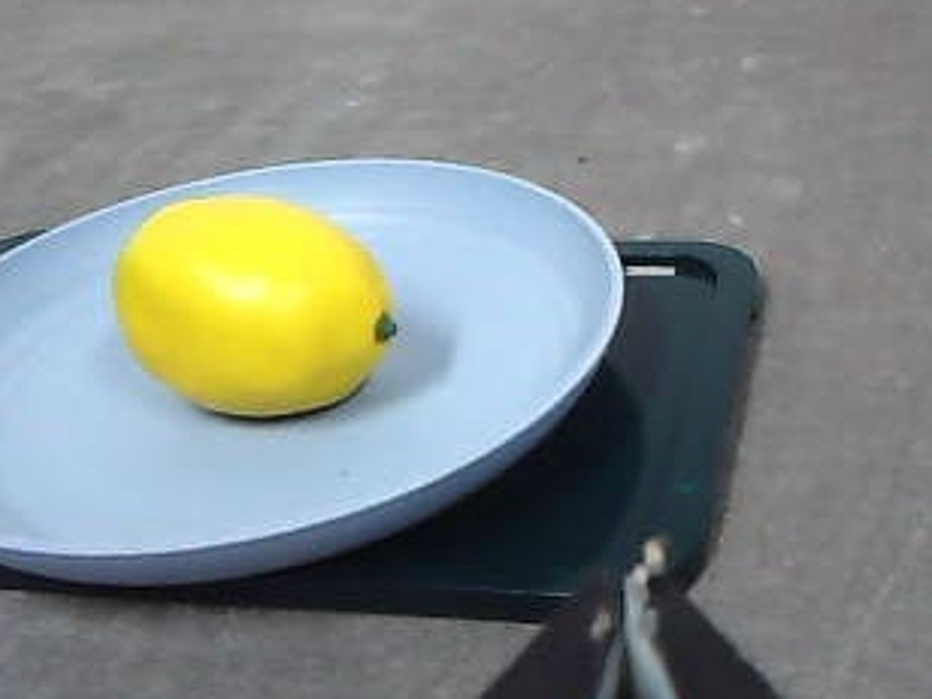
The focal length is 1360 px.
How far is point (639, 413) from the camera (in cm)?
36.2
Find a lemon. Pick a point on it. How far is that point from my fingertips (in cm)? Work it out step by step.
Where the fingertips would meet: at (637, 671), depth: about 12.3 cm
Lemon: at (255, 304), depth: about 33.7 cm
Ahead = object depth - fingertip depth = 33.7 - 12.3 = 21.4 cm
Right of the fingertips: about -9.2 cm
Down from the fingertips: about -3.9 cm
Distance = sqrt(ahead^2 + right^2 + down^2) = sqrt(21.4^2 + (-9.2)^2 + (-3.9)^2) = 23.6 cm
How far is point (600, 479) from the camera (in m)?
0.339
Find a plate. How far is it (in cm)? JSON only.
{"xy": [7, 425], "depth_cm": 37.2}
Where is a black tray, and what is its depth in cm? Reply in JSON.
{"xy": [633, 467], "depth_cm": 34.1}
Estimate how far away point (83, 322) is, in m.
0.409
